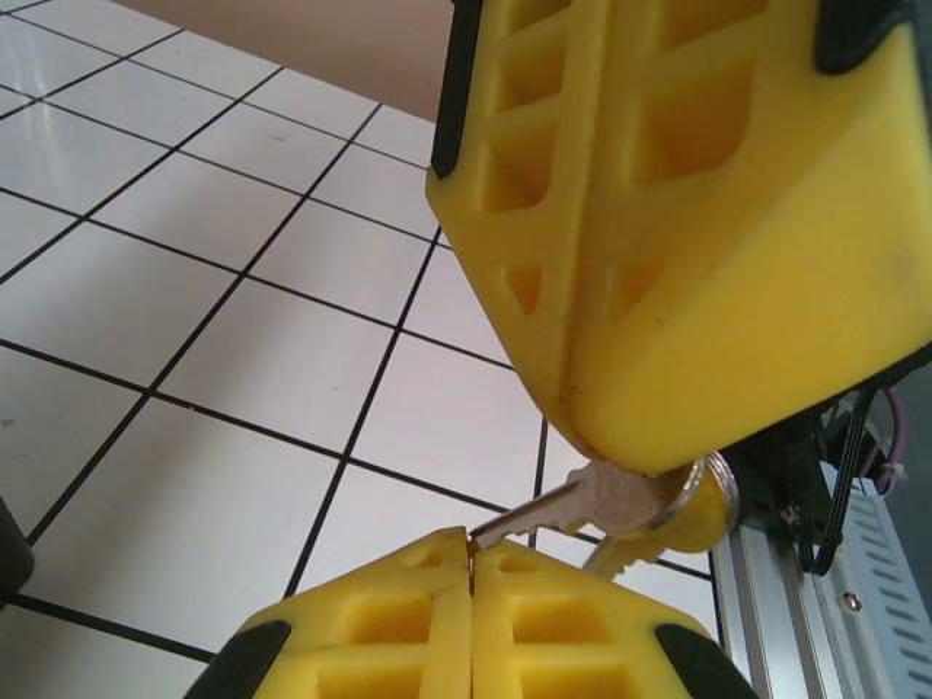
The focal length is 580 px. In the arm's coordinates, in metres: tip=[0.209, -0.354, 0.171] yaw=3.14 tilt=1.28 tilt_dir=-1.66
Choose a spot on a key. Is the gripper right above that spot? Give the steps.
Key: at (575, 510)
Going straight down, the gripper lands at: (471, 562)
Error right in the image ≈ 0.008 m
Error up in the image ≈ -0.003 m
Image right, in the arm's axes = (cos(yaw), sin(yaw)) = (cos(3.14), sin(3.14)) = (-1.000, 0.002)
Image up, in the arm's axes = (-sin(yaw), cos(yaw)) = (-0.002, -1.000)
Move = error right × image right + error up × image up = 0.008 × (-1.000, 0.002) + (-0.003) × (-0.002, -1.000) = (-0.008, 0.003) m
Target = tip + move = (0.209, -0.354) + (-0.008, 0.003) = (0.201, -0.351) m
Length of the move = √((-0.008)² + 0.003²) = 0.009 m
Lined up (within 0.02 m)? 0.009 < 0.02, so yes
